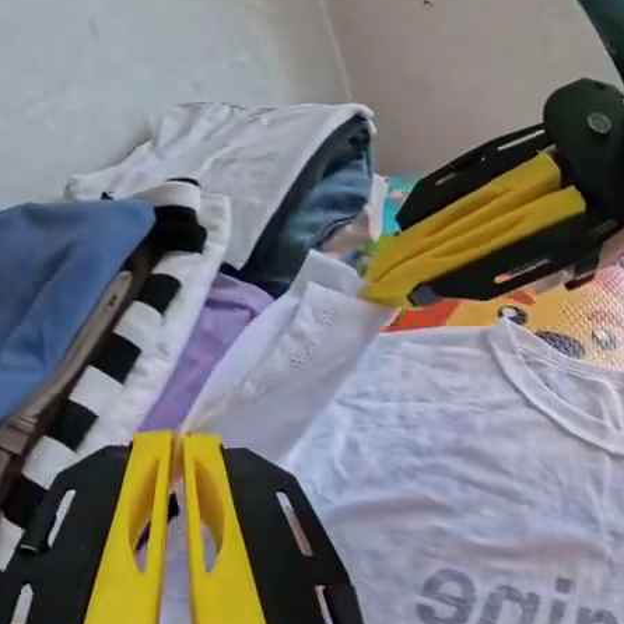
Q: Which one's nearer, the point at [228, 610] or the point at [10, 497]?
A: The point at [228, 610]
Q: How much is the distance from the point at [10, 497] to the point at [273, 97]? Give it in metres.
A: 0.988 metres
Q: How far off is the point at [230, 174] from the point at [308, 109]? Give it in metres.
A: 0.170 metres
